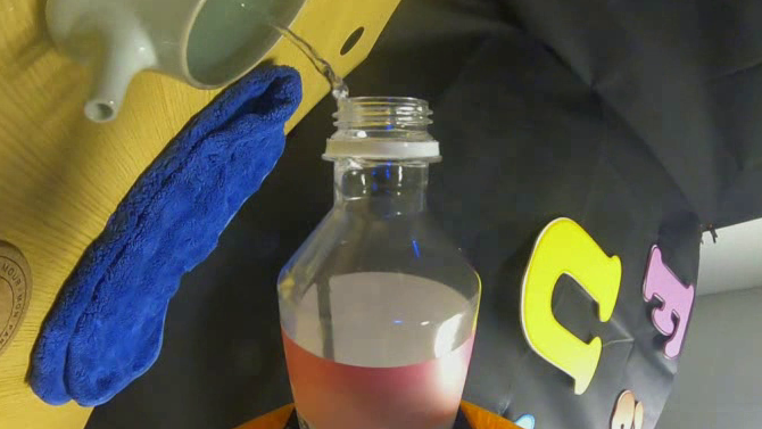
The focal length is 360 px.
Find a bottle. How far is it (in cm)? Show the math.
Pixel: (378, 277)
Opposite edges: (278, 294), (475, 323)
Span in the image = √((475 − 278)² + (323 − 294)²) = 199 px
True span ≈ 5.3 cm
Distance = focal length × true span ÷ span in the image = 360 × 5.3 ÷ 199 = 9.6 cm
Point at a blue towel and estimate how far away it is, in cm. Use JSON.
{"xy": [100, 339], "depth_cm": 23.0}
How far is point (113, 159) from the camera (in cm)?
19.0
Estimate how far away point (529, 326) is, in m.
0.599
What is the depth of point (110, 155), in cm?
18.4
